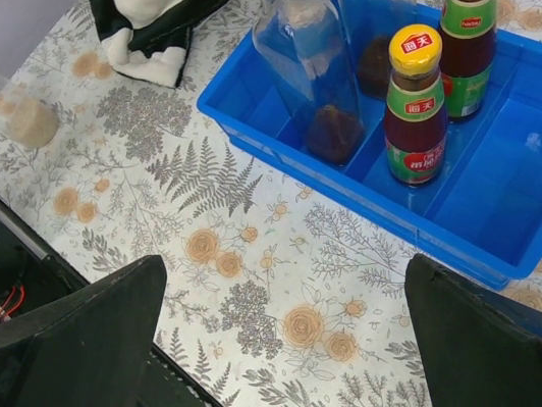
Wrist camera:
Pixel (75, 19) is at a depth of 71.0 centimetres.
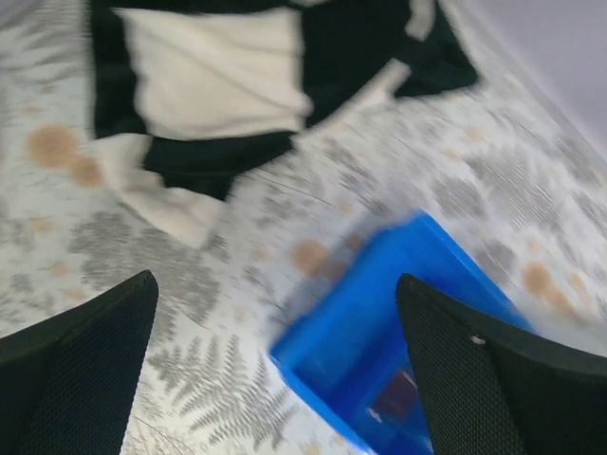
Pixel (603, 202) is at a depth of 54.6 centimetres.
